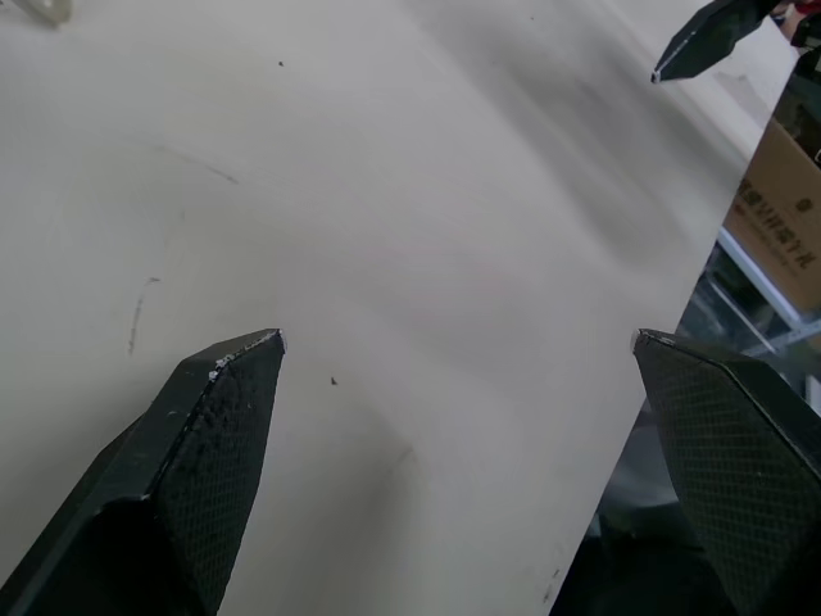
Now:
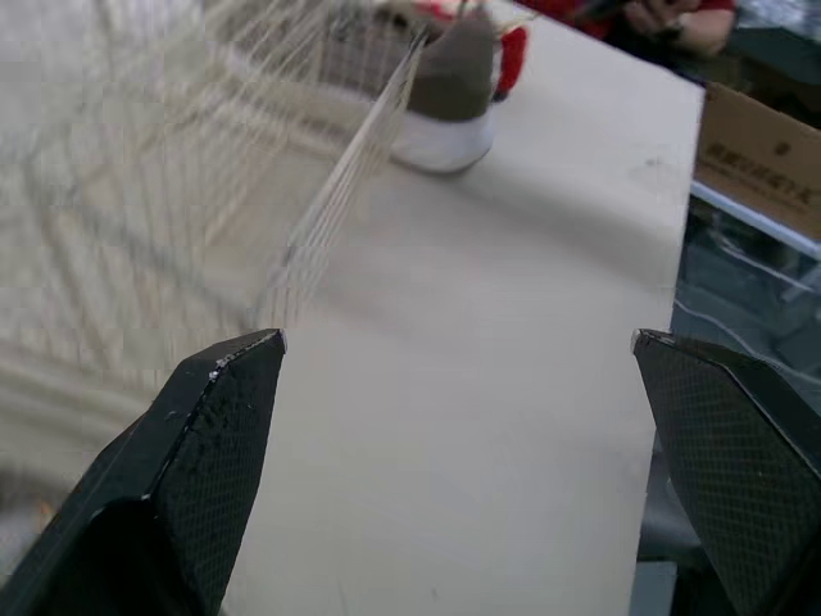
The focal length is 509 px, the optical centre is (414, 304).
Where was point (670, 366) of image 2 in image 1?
on the gripper
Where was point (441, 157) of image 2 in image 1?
out of view
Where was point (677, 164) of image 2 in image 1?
[764, 99]
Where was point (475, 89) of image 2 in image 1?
out of view
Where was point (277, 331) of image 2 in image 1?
on the gripper
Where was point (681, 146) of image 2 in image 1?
[772, 85]
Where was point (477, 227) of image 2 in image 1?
out of view
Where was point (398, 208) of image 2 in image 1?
out of view
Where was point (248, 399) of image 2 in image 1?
on the gripper
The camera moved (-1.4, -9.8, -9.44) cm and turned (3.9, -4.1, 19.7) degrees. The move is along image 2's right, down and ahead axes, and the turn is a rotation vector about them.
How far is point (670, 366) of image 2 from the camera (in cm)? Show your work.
Same point in image 1: it moves with the camera, so can't triangulate
Depth ≈ 8.9 cm
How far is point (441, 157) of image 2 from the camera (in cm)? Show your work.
Same point in image 1: out of view, so can't triangulate
Depth ≈ 36.4 cm
